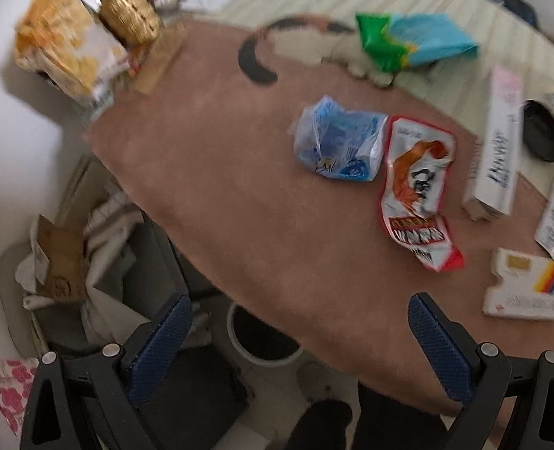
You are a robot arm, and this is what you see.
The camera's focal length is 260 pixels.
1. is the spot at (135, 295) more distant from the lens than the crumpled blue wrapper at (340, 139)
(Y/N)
Y.
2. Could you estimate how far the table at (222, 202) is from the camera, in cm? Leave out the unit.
27.3
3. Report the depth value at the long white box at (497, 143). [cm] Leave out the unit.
18.8
